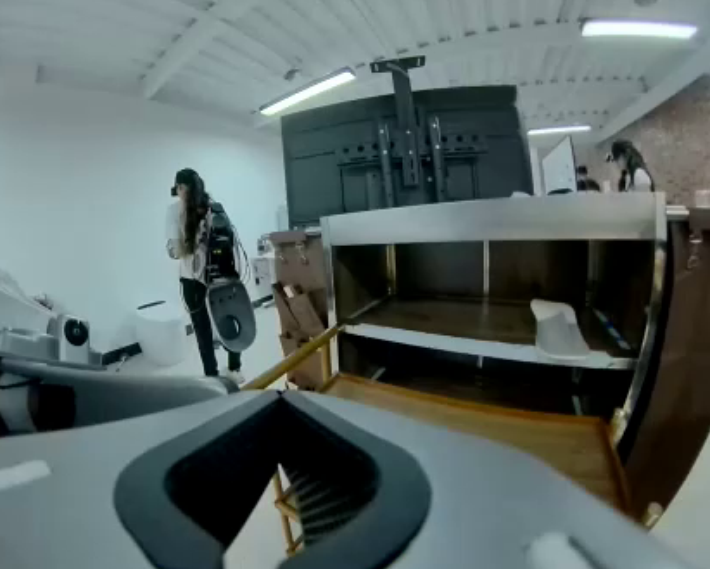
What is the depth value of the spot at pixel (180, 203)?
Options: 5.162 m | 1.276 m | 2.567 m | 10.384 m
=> 1.276 m
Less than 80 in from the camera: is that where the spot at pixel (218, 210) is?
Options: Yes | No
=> Yes
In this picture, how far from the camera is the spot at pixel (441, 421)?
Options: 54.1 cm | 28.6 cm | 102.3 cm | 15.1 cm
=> 54.1 cm
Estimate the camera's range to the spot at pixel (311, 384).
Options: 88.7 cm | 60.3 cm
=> 88.7 cm
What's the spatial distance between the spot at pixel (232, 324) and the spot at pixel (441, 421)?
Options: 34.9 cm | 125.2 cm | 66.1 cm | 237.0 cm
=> 125.2 cm
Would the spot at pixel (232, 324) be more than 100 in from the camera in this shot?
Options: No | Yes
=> No
